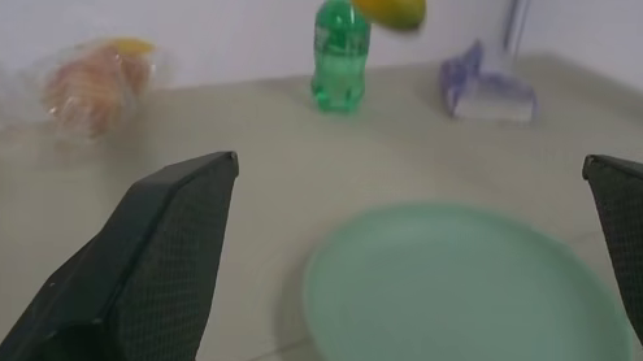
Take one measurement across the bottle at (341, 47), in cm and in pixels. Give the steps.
Real size ≈ 6.0 cm
Edges: (314, 46), (367, 49)
Size in pixels = √((367 − 314)² + (49 − 46)²) = 53 px
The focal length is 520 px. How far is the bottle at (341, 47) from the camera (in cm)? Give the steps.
Depth = focal length × real size / size in pixels = 520 × 6.0 / 53 = 58.9 cm
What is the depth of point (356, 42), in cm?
56.9
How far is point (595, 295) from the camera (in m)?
0.334
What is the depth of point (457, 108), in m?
0.620
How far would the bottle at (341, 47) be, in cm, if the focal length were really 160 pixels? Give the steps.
Depth = focal length × real size / size in pixels = 160 × 6.0 / 53 = 18.1 cm
